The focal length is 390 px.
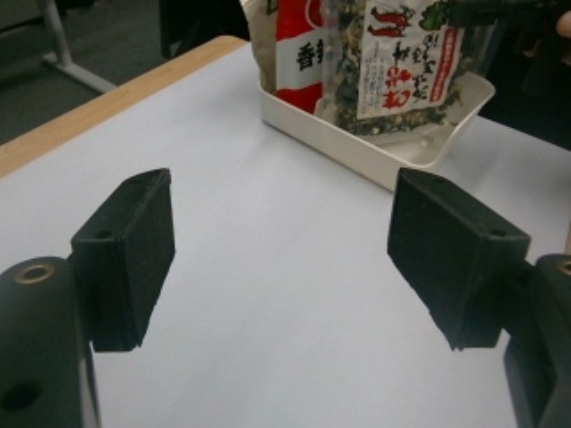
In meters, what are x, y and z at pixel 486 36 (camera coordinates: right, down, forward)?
(0.206, -0.183, 0.411)

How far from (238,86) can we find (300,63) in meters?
0.153

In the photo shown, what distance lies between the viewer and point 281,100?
1.456ft

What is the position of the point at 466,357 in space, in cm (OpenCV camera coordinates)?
(14.3, 11.4, 31.6)

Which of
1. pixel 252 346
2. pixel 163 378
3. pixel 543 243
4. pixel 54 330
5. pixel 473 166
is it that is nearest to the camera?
pixel 54 330

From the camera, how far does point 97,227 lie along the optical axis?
2.93 inches

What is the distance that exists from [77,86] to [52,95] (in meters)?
0.115

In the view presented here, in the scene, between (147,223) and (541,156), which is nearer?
(147,223)

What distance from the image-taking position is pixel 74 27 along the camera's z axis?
80.17 inches

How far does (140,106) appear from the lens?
0.490m

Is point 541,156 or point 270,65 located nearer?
point 270,65

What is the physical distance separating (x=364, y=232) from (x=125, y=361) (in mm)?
243

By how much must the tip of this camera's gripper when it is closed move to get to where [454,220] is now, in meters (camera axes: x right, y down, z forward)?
(0.038, 0.006, -0.024)

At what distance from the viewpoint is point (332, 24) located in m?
0.370

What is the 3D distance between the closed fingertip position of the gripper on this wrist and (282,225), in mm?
274

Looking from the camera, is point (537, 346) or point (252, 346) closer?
point (537, 346)

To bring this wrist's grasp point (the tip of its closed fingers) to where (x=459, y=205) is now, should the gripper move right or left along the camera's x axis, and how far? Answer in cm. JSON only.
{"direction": "right", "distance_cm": 4.1}

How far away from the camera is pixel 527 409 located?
6.9cm

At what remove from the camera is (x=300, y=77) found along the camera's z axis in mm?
433

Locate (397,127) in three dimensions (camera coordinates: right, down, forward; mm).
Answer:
(126, -99, 450)

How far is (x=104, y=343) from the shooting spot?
77 millimetres

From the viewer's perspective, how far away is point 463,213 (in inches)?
3.32

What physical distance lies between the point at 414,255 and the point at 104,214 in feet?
0.243

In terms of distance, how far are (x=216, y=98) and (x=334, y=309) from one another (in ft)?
1.098

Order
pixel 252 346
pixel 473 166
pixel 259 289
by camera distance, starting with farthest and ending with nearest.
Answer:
pixel 473 166 > pixel 259 289 > pixel 252 346

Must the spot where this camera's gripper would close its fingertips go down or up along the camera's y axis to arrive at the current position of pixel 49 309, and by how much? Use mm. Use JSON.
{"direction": "down", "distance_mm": 20}

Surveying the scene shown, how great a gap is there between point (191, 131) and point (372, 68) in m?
0.218
